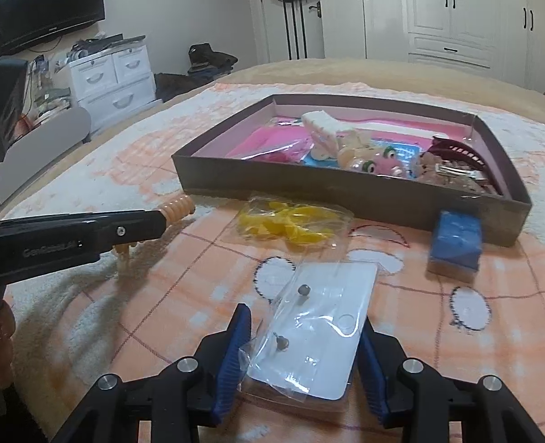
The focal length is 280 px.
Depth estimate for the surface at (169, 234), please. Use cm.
Somewhere near 20.7 centimetres.
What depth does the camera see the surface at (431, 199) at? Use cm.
About 16.1 centimetres.
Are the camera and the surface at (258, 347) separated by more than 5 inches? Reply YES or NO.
NO
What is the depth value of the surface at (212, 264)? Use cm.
Its depth is about 17.3 centimetres.
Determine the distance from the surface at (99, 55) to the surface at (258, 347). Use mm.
I get 1659 millimetres.
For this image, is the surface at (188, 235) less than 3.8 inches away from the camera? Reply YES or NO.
NO
